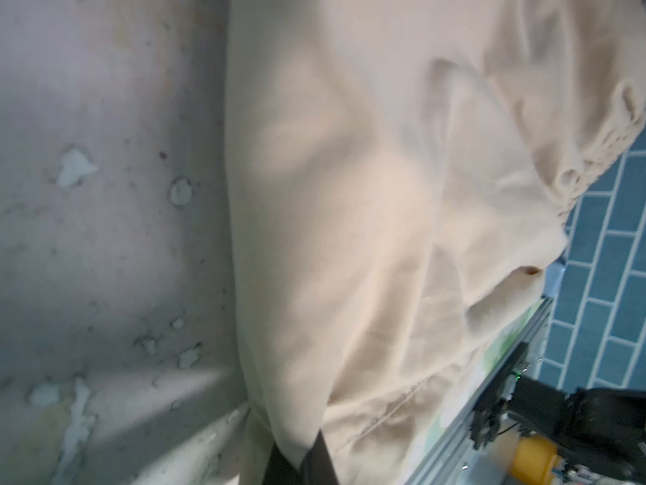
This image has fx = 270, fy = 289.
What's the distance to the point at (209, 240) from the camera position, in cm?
about 8.0 cm
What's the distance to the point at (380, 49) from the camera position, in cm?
about 7.6 cm
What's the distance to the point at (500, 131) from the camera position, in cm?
about 14.0 cm
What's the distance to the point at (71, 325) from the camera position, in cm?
about 5.9 cm
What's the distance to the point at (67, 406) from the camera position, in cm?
about 6.0 cm
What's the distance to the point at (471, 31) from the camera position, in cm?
about 12.1 cm
